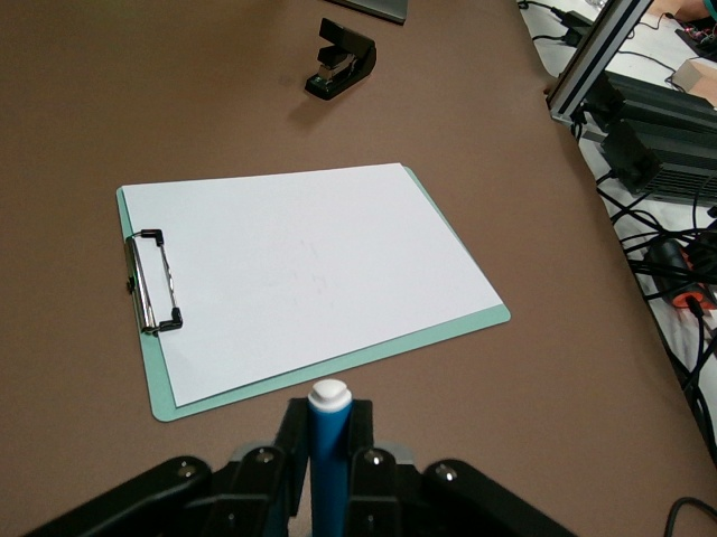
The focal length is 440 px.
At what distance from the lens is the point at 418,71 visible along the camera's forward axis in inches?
27.45

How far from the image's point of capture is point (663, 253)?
0.515 m

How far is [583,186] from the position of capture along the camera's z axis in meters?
0.603

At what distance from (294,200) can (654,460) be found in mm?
387

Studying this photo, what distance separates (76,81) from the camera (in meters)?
0.459

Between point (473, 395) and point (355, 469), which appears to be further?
point (473, 395)

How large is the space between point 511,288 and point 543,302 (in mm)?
36

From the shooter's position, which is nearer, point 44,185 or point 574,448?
point 574,448

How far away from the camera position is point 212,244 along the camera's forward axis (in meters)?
0.368

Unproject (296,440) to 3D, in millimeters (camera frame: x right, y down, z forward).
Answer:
(-20, 51, 130)

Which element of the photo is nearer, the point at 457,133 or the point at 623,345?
the point at 623,345

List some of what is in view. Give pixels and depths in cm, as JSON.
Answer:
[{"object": "marker", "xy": [333, 449], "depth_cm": 15.1}]

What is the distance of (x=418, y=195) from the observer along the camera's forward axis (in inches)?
19.13

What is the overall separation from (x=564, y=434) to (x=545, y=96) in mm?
633

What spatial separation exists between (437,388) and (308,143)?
30.9cm

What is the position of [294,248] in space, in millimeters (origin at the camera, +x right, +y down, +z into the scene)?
(-60, -19, 388)

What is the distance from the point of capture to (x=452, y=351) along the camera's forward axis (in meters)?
0.365

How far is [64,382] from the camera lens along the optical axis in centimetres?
27.1
